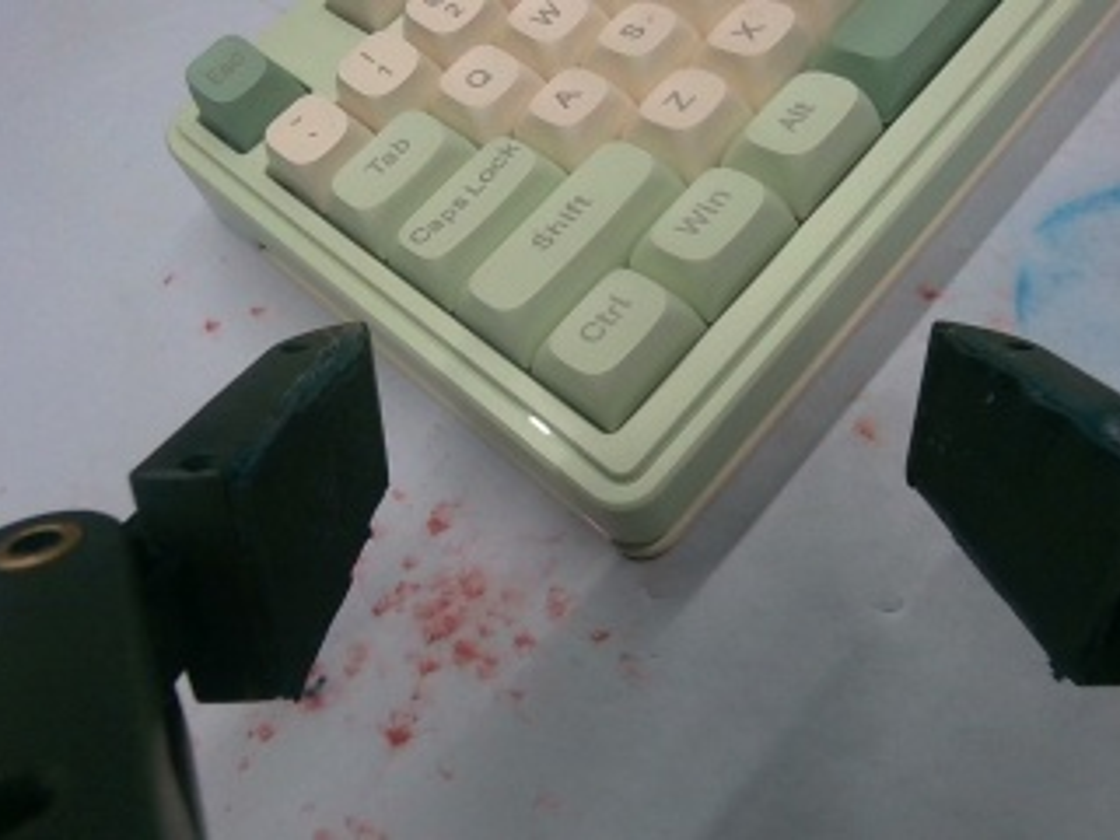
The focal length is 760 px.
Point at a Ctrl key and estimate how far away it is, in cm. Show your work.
Location: (628, 334)
Endpoints: (568, 400), (666, 290)
Span in the image = √((666 − 568)² + (400 − 290)²) = 147 px
Real span ≈ 2.2 cm
Depth = focal length × real span ÷ span in the image = 760 × 2.2 ÷ 147 = 11.4 cm
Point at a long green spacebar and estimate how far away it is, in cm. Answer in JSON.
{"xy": [894, 43], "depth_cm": 12.3}
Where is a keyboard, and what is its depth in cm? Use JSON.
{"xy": [617, 194], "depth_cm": 12.3}
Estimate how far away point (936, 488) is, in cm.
10.1
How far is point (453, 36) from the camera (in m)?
0.146
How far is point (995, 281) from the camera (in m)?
0.132
